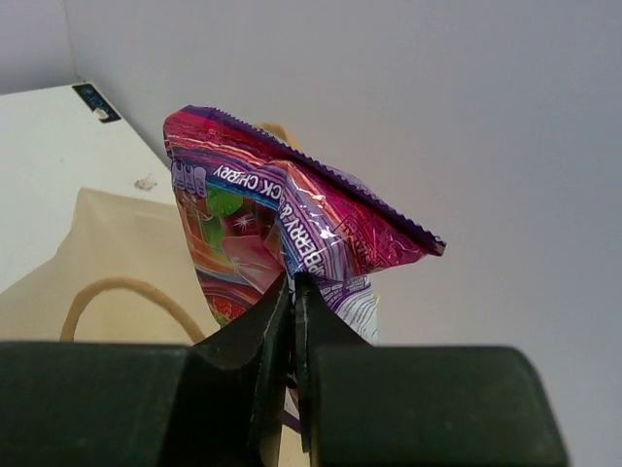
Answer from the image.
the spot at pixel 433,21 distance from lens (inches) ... 11.0
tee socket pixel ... no tee socket in this image
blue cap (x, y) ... not in view
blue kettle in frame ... no
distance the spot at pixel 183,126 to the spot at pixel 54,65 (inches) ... 28.1
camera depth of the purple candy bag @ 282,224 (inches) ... 4.9
